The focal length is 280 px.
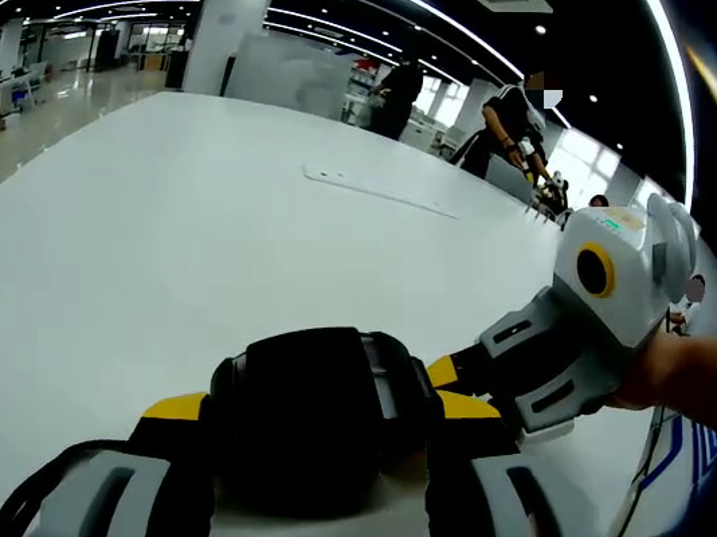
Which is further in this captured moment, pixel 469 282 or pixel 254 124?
pixel 254 124

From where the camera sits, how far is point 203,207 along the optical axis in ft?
0.83

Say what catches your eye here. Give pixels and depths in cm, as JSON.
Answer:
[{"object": "black case", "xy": [313, 410], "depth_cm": 7.0}]

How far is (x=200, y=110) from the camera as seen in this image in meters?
0.54

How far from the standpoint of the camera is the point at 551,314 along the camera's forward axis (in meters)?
0.14

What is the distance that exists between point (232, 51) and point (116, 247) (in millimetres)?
4606

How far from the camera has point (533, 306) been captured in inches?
5.95

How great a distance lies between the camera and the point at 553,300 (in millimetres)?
147

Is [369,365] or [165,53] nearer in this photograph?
[369,365]

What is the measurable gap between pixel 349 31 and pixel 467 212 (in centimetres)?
612.6

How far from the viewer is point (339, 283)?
0.24 meters

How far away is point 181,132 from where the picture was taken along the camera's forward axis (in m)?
0.39

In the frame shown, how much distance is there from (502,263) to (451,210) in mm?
170

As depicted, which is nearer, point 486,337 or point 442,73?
point 486,337

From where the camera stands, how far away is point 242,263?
0.22m

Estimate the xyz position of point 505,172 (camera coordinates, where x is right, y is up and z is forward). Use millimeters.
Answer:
(752, 477, 1237)

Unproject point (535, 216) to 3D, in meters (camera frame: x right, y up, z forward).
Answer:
(0.876, 0.249, 1.185)

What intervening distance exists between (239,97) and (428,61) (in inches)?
231.33
